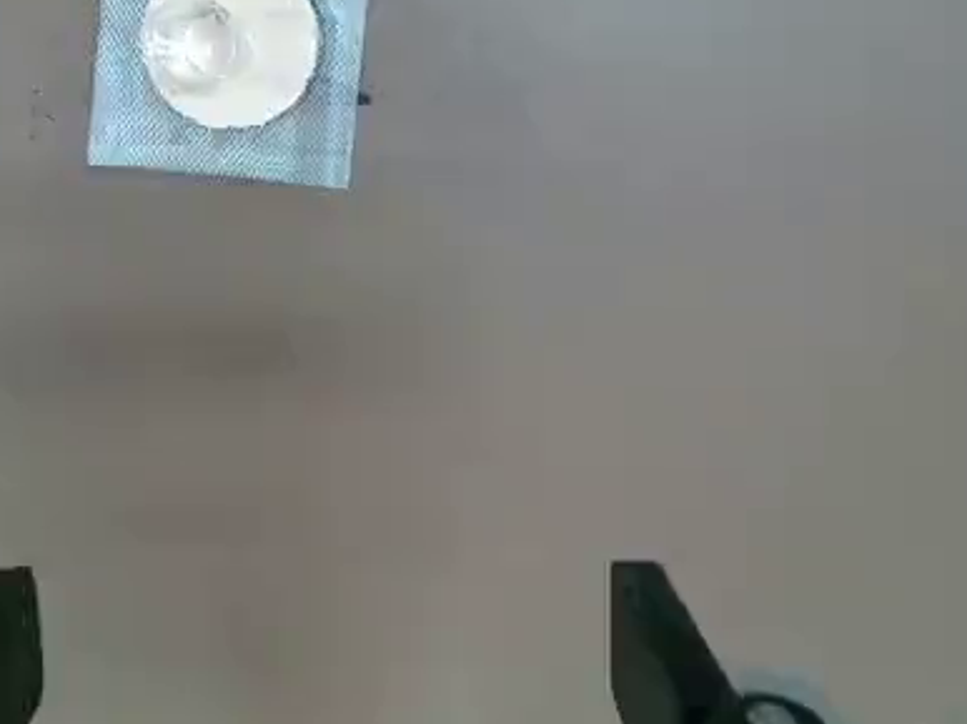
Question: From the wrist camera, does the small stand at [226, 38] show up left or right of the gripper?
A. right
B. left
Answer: B

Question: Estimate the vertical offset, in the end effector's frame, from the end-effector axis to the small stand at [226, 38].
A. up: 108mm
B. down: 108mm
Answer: A

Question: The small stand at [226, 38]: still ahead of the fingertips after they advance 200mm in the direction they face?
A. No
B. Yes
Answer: B

